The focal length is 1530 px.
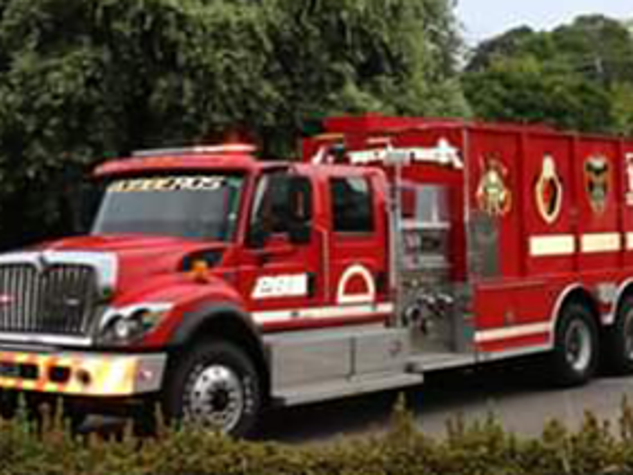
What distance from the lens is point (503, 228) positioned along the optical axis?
14.5 metres

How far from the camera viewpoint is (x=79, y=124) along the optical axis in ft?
64.4

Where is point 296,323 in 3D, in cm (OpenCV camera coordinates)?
(-17, 71, 1268)

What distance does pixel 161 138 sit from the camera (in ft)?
66.0

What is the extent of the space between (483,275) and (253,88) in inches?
253

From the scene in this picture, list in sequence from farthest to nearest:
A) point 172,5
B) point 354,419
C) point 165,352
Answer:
point 172,5 > point 354,419 > point 165,352

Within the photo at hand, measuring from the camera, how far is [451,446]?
277 inches

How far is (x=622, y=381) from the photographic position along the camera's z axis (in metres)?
15.9

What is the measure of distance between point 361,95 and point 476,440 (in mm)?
13651

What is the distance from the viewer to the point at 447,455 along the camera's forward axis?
22.8 ft

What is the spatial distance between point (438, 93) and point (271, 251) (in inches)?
391

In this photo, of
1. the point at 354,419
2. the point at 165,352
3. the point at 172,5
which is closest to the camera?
the point at 165,352

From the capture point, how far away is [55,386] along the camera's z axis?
454 inches

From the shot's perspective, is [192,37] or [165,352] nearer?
[165,352]

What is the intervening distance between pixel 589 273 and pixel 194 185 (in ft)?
16.4

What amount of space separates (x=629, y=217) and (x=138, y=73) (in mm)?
6753

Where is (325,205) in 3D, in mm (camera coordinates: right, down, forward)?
(79, -265, 12997)

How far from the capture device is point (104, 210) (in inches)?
511

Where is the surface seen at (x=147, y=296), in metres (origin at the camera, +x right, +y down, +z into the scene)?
(-1.26, 0.44, 11.59)

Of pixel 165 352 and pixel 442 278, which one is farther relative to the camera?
pixel 442 278

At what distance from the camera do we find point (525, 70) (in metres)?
62.0

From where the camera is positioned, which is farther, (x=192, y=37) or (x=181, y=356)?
(x=192, y=37)

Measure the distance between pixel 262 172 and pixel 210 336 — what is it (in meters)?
1.49
